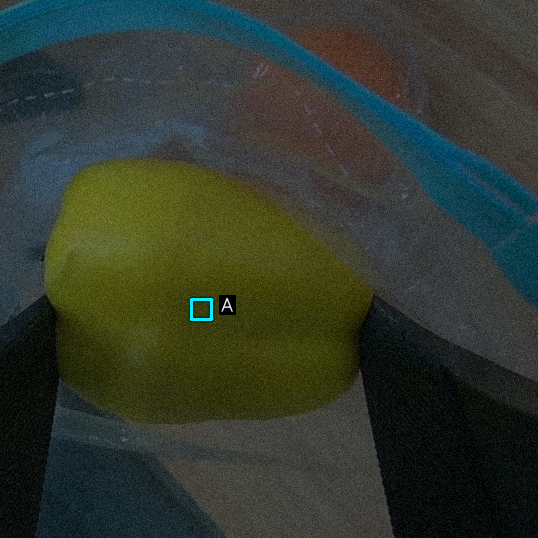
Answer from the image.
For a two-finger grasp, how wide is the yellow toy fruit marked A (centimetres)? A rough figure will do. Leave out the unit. 8
